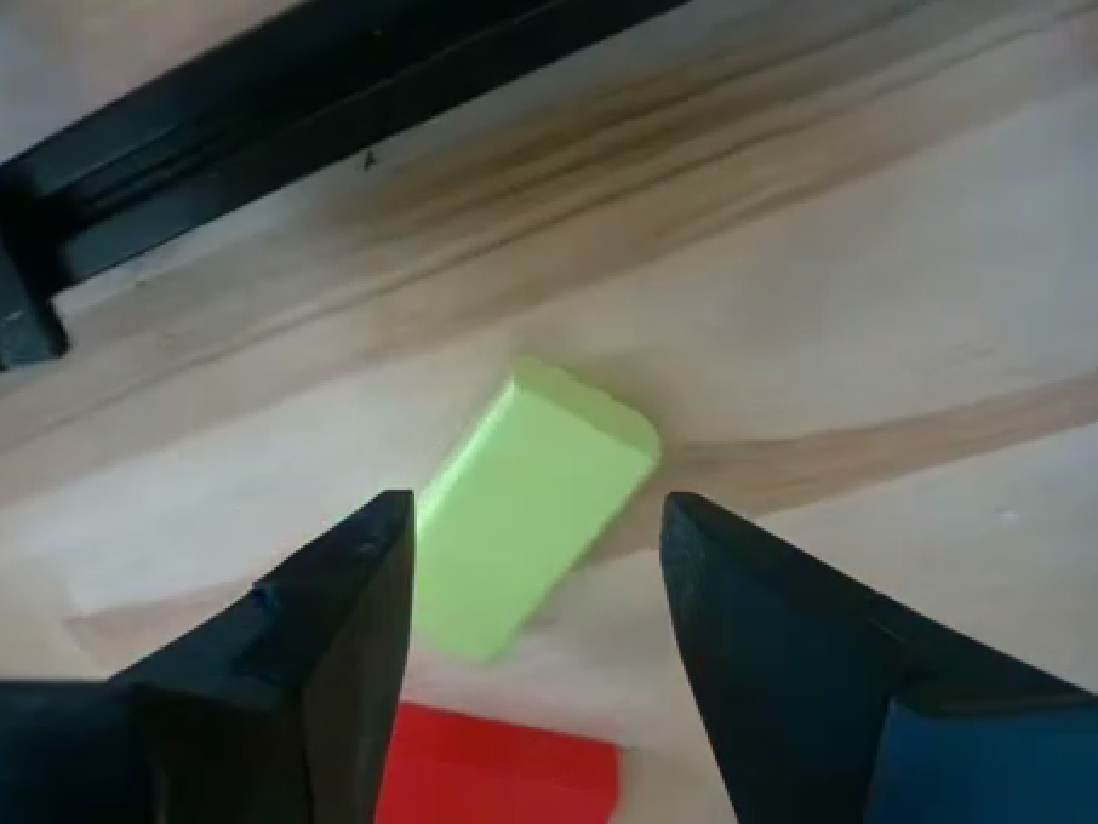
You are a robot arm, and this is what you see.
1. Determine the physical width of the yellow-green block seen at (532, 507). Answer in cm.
3.0 centimetres
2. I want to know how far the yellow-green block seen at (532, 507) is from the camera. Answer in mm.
138 millimetres
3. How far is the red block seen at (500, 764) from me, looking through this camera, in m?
0.179 metres
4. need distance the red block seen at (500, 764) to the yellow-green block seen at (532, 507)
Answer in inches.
3.0 inches
